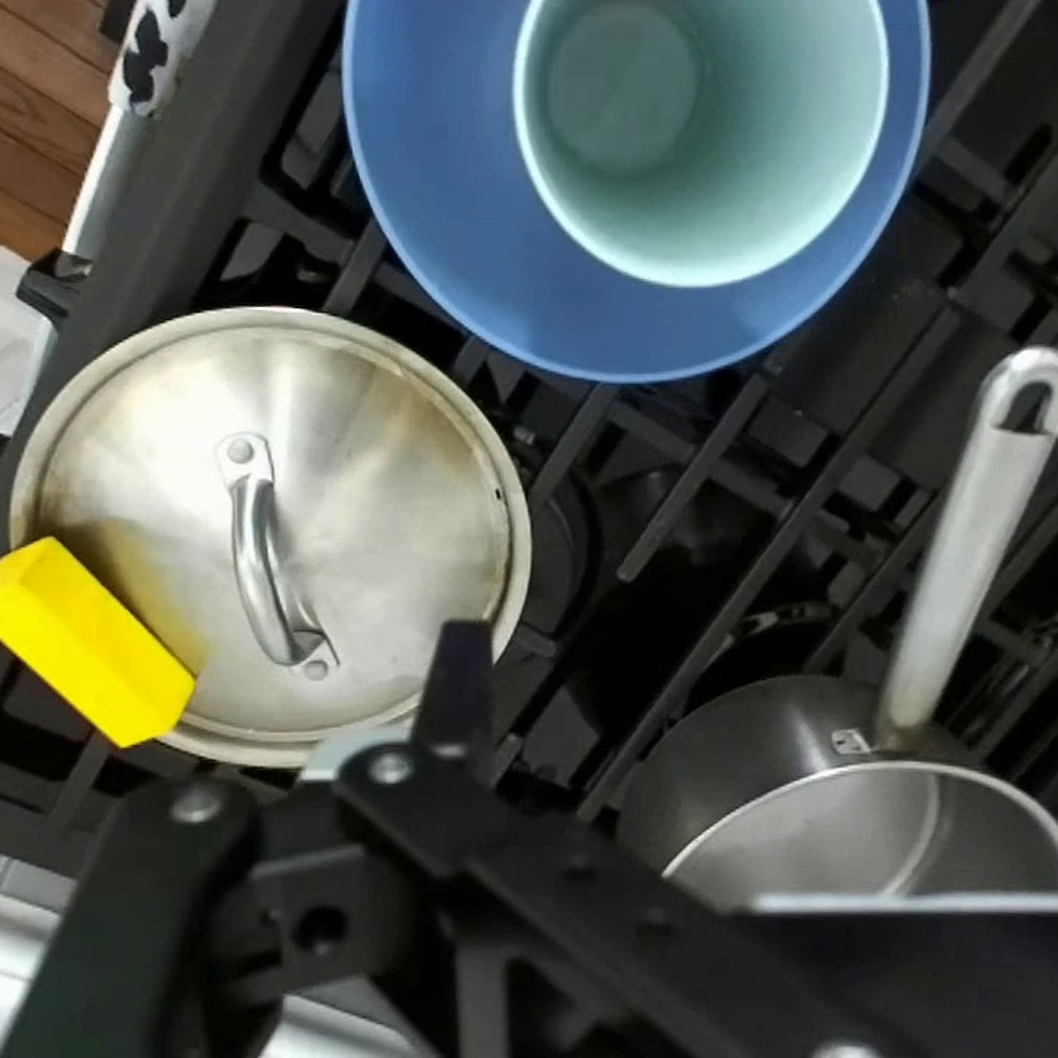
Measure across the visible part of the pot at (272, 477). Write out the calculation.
True size ≈ 15.3 cm
Edges: (145, 622), (453, 387)
Apparent size = √((453 − 145)² + (622 − 387)²) = 387 px
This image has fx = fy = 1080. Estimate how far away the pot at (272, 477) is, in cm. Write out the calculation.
Depth = focal length × true size / apparent size = 1080 × 15.3 / 387 = 42.7 cm
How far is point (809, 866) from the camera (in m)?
0.534
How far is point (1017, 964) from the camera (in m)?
0.089
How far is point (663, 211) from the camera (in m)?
0.322
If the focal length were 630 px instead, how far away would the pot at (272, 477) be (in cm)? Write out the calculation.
Depth = focal length × true size / apparent size = 630 × 15.3 / 387 = 24.9 cm
